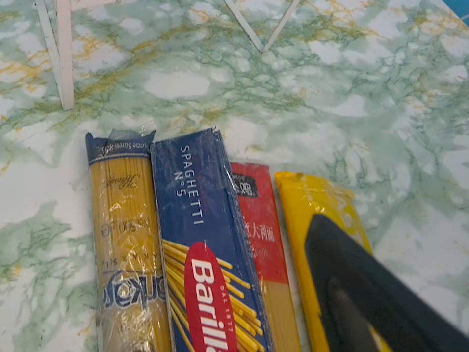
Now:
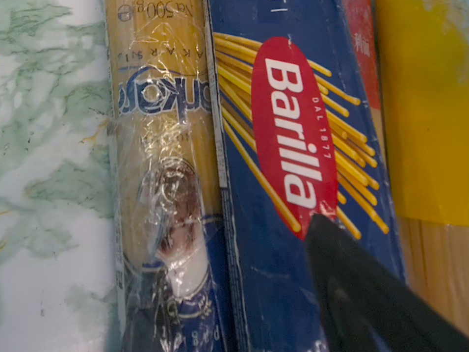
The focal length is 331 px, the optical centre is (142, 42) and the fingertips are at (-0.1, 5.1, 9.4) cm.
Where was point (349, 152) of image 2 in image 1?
[244, 325]
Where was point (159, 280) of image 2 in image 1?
out of view
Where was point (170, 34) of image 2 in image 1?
[135, 243]
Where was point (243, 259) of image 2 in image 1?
out of view
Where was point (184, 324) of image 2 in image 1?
out of view
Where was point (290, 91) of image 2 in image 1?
[207, 283]
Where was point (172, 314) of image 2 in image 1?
out of view
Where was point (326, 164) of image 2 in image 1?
[230, 336]
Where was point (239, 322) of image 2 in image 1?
out of view
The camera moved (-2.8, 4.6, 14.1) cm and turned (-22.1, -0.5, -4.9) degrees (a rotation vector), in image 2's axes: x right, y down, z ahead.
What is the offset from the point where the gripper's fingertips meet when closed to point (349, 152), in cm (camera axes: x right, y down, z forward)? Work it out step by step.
In image 1: (244, 325)
Lens distortion: small
Without the rotation = (244, 325) rotated by (22.1, 0.5, 4.9) degrees = (211, 158)
Disparity in x = 211 − 349 = -138 px
Pixels from centre = 211 − 142 = 69 px
Depth = (focal length × move right − pixels from centre × move ahead) ÷ disparity = (331 × (-2.8) − 69 × 14.1) ÷ (-138) = (-926.8 − 972.9) ÷ (-138) = -1899.7 ÷ (-138) = 13.8 cm
Right of the camera ≈ 8.6 cm
Down from the camera ≈ 4.3 cm
Offset = (right, down, depth) − fingertips = (8.6, 4.3, 13.8) − (-0.1, 5.1, 9.4) = (8.7, -0.8, 4.4) cm
Is that point where the fingertips would close? no
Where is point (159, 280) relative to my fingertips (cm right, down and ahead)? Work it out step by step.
In image 1: out of view, so can't triangulate
Depth ≈ 15.0 cm
Right of the camera ≈ 0.7 cm
Down from the camera ≈ 10.1 cm
Offset = (right, down, depth) − fingertips = (0.7, 10.1, 15.0) − (-0.1, 5.1, 9.4) = (0.8, 5.0, 5.6) cm
Is that point where the fingertips would close? no
